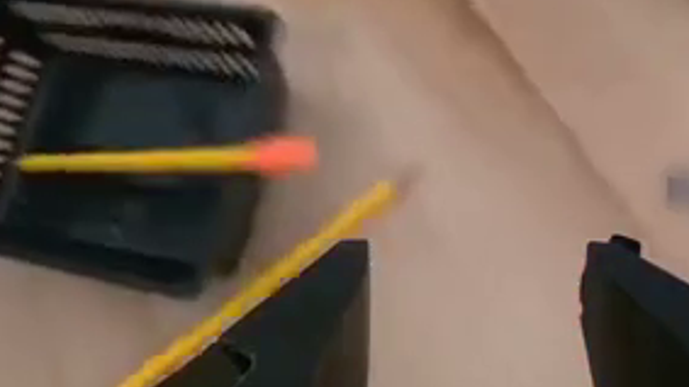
(1) How far do you reckon the surface at (115, 276) is from the surface at (327, 368)?
A) 24.9 cm B) 53.2 cm
Solution: A) 24.9 cm
(2) Looking at this photo, what's the depth of the surface at (514, 234)?
A) 128.1 cm B) 62.7 cm C) 30.7 cm
Solution: C) 30.7 cm
(3) Who's farther from the camera here, the surface at (15, 181) or the surface at (522, 261)?
A) the surface at (522, 261) B) the surface at (15, 181)
Solution: B) the surface at (15, 181)
(4) How far are the surface at (631, 237) and the surface at (15, 181) from each other?
A) 18.3 cm B) 27.1 cm
Solution: B) 27.1 cm
